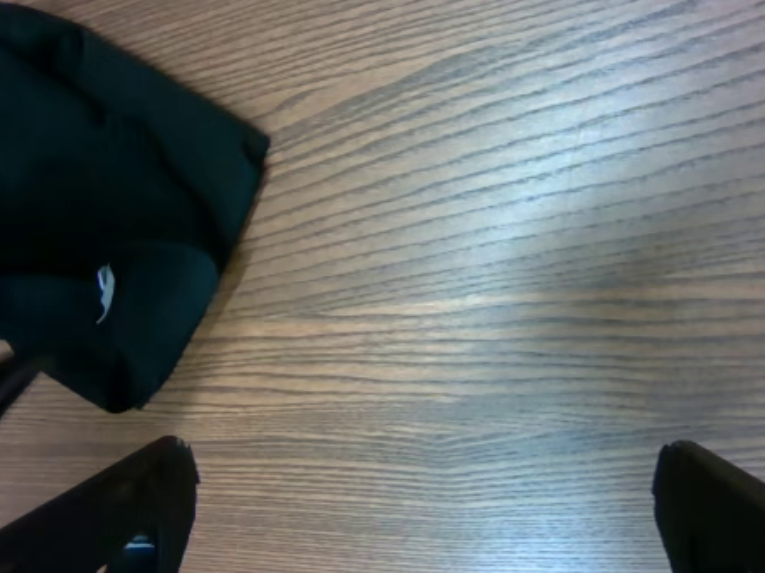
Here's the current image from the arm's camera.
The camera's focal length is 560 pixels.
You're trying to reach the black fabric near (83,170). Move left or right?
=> Confirmed: left.
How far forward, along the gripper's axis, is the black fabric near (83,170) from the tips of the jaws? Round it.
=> 9 in or so.
